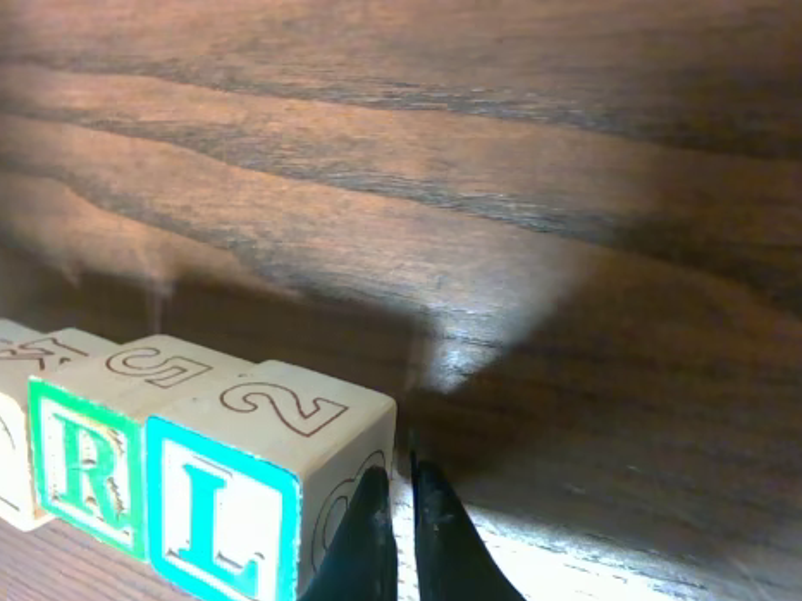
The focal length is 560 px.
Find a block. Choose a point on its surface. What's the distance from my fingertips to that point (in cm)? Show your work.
Where the fingertips would meet: at (386, 512), depth: about 9.5 cm
Block: at (95, 398), depth: about 9.4 cm
Forward = object depth - fingertip depth = 9.4 - 9.5 = -0.1 cm
Right of the fingertips: about -4.9 cm
Down from the fingertips: about -1.9 cm
Total distance = sqrt(forward^2 + right^2 + down^2) = sqrt((-0.1)^2 + (-4.9)^2 + (-1.9)^2) = 5.3 cm
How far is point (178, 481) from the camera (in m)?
0.09
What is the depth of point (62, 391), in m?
0.10
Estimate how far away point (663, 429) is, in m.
0.08
